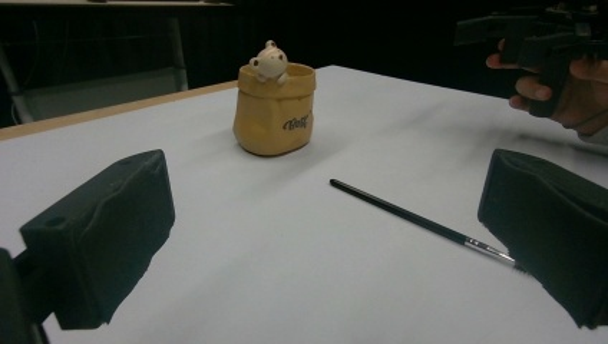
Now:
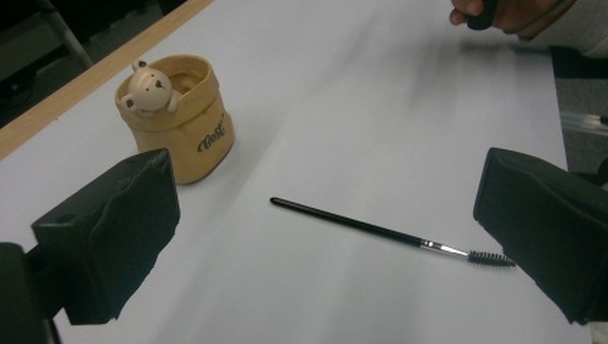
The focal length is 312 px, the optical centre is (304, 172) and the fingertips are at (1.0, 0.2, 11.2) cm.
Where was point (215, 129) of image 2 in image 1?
[301, 118]
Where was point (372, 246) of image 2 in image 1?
[416, 232]
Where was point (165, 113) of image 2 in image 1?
[274, 84]
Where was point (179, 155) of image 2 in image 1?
[268, 123]
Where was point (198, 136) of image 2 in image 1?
[288, 116]
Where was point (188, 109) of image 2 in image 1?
[290, 89]
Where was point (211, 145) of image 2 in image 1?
[294, 129]
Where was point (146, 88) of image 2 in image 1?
[272, 56]
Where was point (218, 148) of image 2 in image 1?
[297, 136]
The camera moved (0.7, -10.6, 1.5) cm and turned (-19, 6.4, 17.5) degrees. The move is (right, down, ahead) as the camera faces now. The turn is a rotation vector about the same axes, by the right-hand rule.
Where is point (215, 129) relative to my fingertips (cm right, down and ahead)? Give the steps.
In image 1: (301, 118)
Lens distortion: small
Corrected for the turn = (301, 118) rotated by (19, -6.4, -17.5) degrees = (228, 11)
Disparity in y = 11 - 129 = -118 px
Pixels from centre = 11 - 172 = -161 px
Depth = (focal length * move down - pixels from centre * move ahead) / disparity = (312 * (-10.6) - (-161) * 1.5) / (-118) = (-3307.2 - (-241.5)) / (-118) = -3065.7 / (-118) = 26.0 cm
Right of the camera = (x - centre x) * depth / focal length = (215 - 304) * 26.0 / 312 = -7.4 cm
Down from the camera = (y - centre y) * depth / focal length = (129 - 172) * 26.0 / 312 = -3.6 cm
From the fingertips = (right, down, depth) - fingertips = (-7.4, -3.6, 26.0) - (1.0, 0.2, 11.2) = (-8.4, -3.8, 14.8) cm
Is that point where the fingertips would close? no
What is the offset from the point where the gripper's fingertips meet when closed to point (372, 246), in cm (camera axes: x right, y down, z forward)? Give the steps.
In image 1: (416, 232)
Lens distortion: small
Corrected for the turn = (416, 232) rotated by (19, -6.4, -17.5) degrees = (376, 98)
Disparity in y = 98 - 246 = -148 px
Pixels from centre = 98 - 172 = -74 px
Depth = (focal length * move down - pixels from centre * move ahead) / disparity = (312 * (-10.6) - (-74) * 1.5) / (-148) = (-3307.2 - (-111)) / (-148) = -3196.2 / (-148) = 21.6 cm
Right of the camera = (x - centre x) * depth / focal length = (372 - 304) * 21.6 / 312 = 4.7 cm
Down from the camera = (y - centre y) * depth / focal length = (246 - 172) * 21.6 / 312 = 5.1 cm
From the fingertips = (right, down, depth) - fingertips = (4.7, 5.1, 21.6) - (1.0, 0.2, 11.2) = (3.7, 4.9, 10.4) cm
Is that point where the fingertips would close? no
